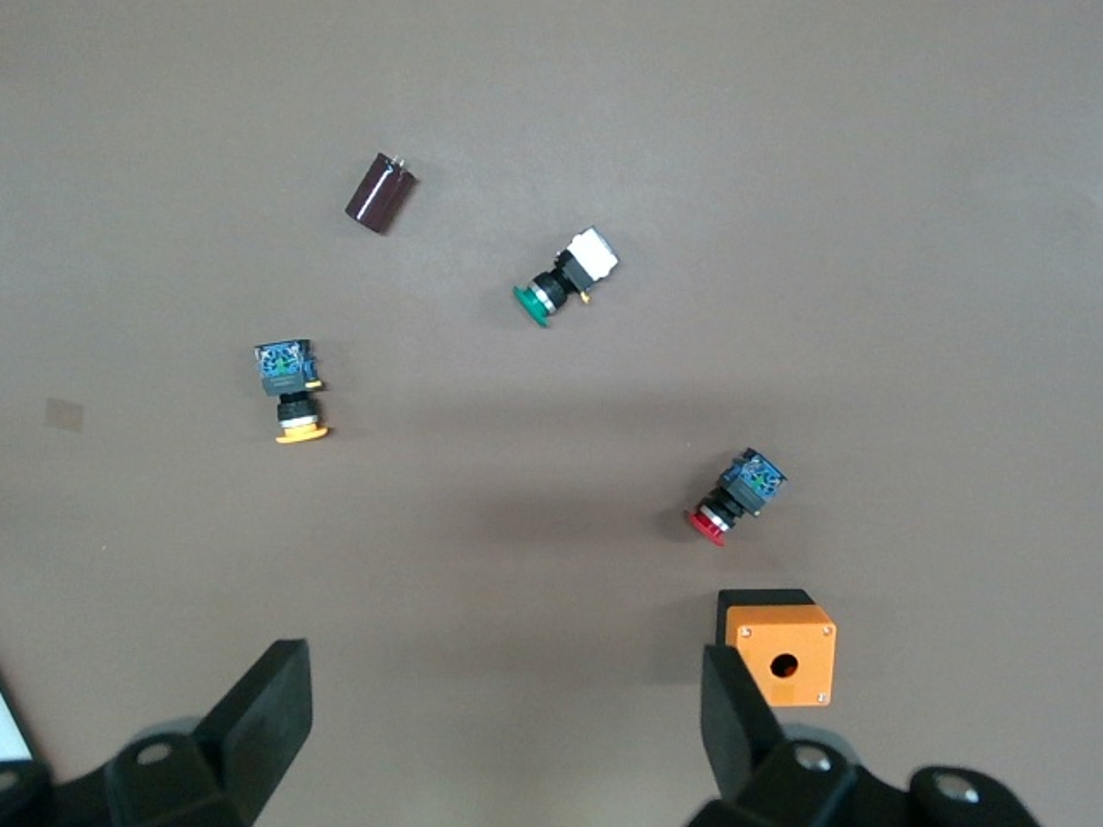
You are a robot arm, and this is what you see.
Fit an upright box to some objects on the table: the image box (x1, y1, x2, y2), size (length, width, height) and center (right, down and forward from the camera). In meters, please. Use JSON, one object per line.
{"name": "dark brown cylindrical capacitor", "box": [345, 153, 417, 234], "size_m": [0.051, 0.031, 0.025], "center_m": [-0.126, -0.164, 0.499]}

